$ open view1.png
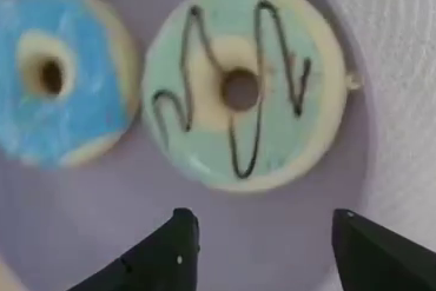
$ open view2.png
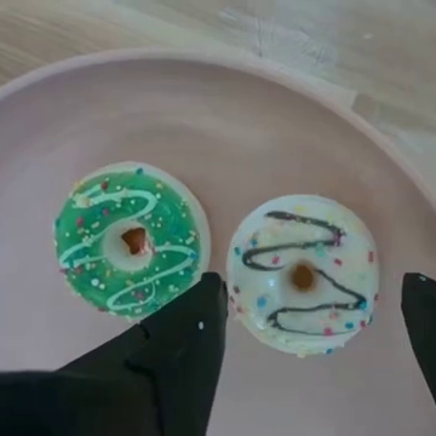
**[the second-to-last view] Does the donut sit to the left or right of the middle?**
left

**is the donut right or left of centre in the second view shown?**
right

